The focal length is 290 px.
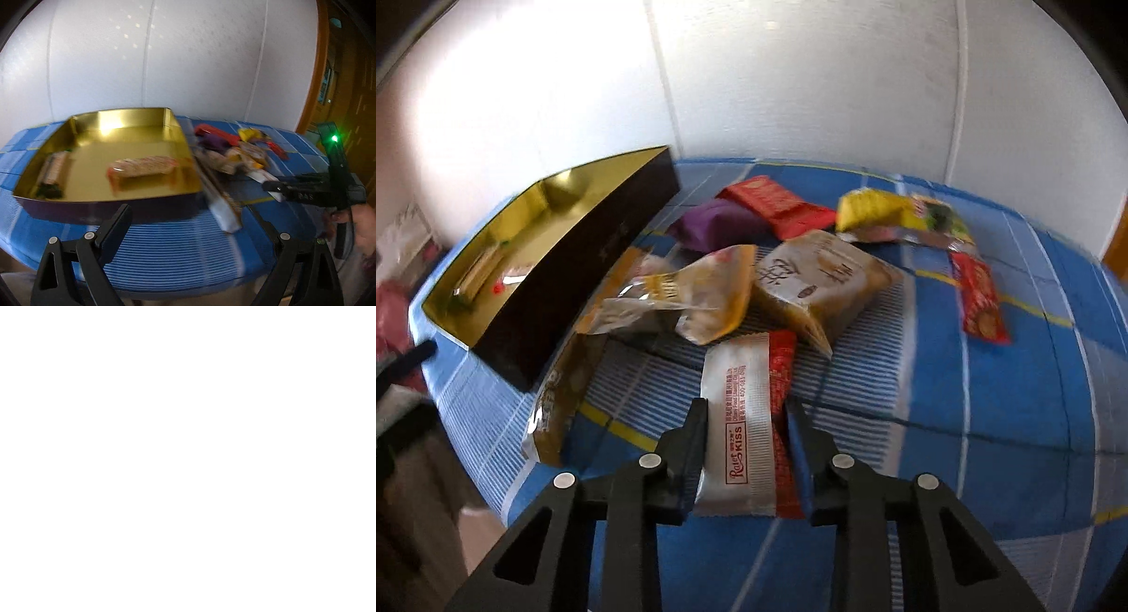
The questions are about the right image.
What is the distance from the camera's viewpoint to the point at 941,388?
0.393 feet

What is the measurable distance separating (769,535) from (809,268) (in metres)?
0.129

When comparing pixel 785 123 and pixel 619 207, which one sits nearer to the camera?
pixel 619 207

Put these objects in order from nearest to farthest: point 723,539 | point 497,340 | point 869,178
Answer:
point 723,539, point 497,340, point 869,178

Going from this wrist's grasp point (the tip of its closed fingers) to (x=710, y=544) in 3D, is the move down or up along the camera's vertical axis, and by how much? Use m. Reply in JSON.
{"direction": "down", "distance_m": 0.049}

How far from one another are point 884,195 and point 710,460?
20.5 cm

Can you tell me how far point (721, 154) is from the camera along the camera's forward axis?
38.0 cm

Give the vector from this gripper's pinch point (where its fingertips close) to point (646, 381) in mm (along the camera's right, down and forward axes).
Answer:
(-53, -8, 15)

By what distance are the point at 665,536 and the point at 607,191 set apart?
394mm

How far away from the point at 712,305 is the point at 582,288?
0.117 meters

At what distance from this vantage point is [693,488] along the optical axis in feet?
0.247

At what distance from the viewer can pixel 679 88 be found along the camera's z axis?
0.302m

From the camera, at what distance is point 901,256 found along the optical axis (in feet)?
0.603

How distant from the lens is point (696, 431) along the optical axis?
91 mm

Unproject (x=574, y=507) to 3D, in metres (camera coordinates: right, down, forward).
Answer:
(-0.043, 0.045, 0.052)

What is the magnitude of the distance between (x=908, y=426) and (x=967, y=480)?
43 mm

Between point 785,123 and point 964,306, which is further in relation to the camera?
point 785,123

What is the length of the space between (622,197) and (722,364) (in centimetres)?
17.5

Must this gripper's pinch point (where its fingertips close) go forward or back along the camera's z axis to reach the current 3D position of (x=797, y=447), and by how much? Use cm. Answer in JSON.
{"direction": "back", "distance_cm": 4.5}

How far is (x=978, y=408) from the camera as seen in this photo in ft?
0.355

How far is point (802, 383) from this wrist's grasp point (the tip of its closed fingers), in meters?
0.028

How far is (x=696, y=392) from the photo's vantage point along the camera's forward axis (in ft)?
0.451

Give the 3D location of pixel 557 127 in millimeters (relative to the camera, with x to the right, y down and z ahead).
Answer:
(-380, -401, 386)

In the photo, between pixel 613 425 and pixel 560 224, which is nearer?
pixel 613 425

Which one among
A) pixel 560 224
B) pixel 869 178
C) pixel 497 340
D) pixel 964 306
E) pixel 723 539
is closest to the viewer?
pixel 723 539

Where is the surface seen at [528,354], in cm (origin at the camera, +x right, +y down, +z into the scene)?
(-14.1, 1.7, 14.7)

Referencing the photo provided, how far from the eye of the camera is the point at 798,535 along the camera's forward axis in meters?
0.089
